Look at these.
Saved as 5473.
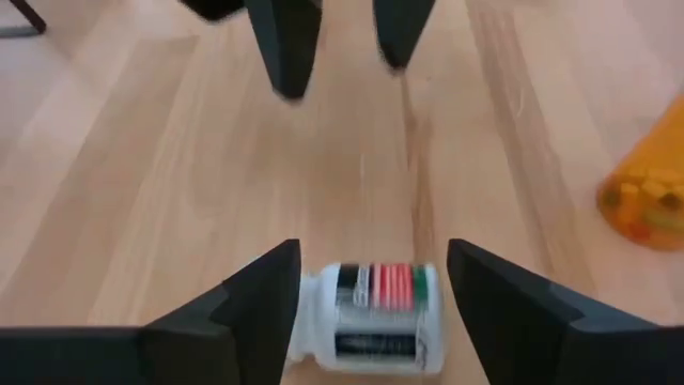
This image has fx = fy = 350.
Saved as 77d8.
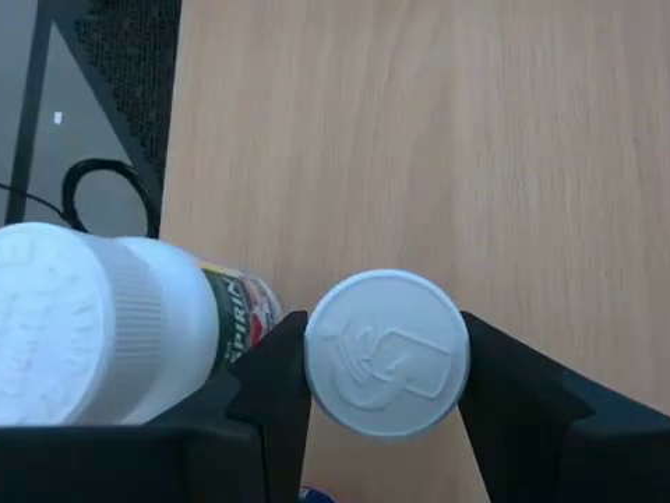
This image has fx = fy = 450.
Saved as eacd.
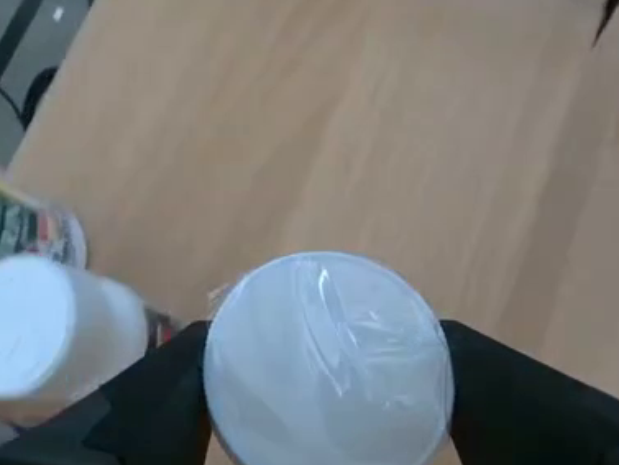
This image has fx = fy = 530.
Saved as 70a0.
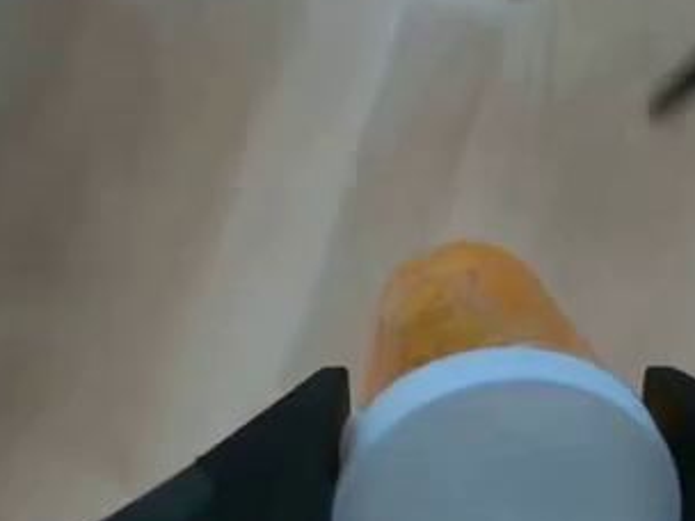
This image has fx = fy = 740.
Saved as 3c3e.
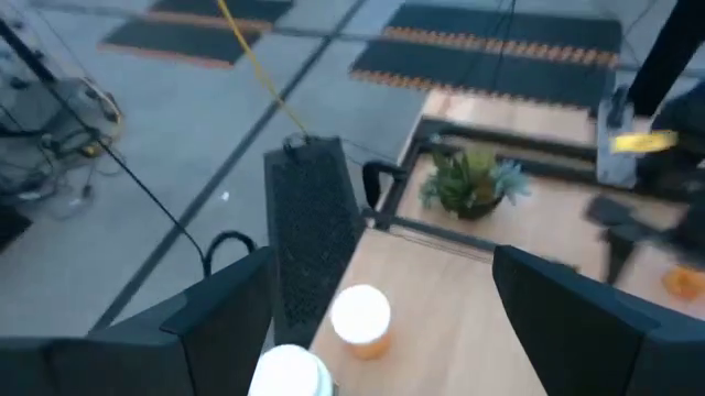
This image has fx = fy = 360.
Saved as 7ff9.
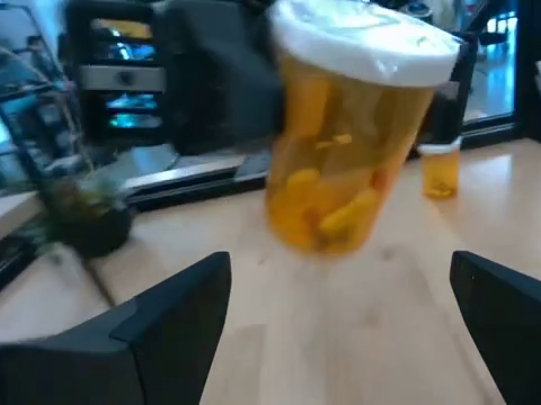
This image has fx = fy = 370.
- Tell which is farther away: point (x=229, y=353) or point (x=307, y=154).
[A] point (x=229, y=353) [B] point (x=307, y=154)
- [A] point (x=229, y=353)
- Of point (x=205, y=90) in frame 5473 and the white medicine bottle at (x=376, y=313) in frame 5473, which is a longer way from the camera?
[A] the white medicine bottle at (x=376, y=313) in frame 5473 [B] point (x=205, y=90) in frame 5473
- [B] point (x=205, y=90) in frame 5473
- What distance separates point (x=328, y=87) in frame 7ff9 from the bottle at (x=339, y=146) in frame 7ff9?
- 1.7 centimetres
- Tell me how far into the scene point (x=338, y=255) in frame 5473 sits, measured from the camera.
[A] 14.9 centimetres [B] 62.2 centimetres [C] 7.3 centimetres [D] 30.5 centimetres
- [A] 14.9 centimetres
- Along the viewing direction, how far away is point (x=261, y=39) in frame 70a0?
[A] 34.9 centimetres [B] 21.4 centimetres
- [A] 34.9 centimetres
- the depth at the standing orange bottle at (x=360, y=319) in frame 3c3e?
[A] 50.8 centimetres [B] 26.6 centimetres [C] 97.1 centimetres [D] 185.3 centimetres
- [B] 26.6 centimetres
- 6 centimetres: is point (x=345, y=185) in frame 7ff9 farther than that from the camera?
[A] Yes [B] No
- [A] Yes
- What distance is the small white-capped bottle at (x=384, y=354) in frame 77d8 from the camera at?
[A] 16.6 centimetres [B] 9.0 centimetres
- [B] 9.0 centimetres
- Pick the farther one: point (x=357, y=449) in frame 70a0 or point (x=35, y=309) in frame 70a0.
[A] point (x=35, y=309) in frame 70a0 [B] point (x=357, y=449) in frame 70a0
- [A] point (x=35, y=309) in frame 70a0
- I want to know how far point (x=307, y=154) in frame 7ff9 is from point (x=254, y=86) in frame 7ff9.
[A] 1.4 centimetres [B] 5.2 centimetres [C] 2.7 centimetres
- [C] 2.7 centimetres
